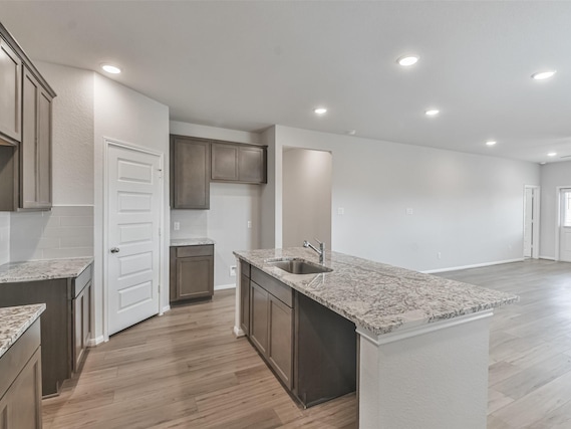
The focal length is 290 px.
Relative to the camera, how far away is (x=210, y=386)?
2.29 m

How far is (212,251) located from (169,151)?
5.04ft

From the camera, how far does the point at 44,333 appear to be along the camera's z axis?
214 cm

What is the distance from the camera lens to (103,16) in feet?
6.69

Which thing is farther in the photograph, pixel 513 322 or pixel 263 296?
pixel 513 322

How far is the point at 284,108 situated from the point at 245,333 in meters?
2.80

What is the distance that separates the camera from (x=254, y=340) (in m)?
2.82

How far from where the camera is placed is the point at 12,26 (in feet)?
7.13

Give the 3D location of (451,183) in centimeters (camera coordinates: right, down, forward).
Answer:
(369, -69, 642)

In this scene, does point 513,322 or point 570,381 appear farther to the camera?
point 513,322

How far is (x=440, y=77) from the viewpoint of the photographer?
9.41ft

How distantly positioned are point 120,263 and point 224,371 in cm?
166

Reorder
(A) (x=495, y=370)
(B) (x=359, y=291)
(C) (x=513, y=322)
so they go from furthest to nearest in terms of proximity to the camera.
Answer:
(C) (x=513, y=322)
(A) (x=495, y=370)
(B) (x=359, y=291)

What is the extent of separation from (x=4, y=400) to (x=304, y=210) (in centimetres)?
527

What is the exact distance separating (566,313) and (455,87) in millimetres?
3429

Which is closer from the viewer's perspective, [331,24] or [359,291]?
[359,291]

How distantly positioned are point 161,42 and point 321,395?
2.98 metres

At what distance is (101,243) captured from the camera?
2.96 metres

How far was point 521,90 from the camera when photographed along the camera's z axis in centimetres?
314

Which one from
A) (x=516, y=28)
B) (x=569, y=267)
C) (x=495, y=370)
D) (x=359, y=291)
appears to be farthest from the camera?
(x=569, y=267)

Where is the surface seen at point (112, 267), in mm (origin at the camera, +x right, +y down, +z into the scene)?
(-1829, 565, 3089)

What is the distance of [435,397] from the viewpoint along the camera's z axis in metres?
1.39

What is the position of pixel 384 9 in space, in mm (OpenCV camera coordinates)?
(653, -1343, 1897)
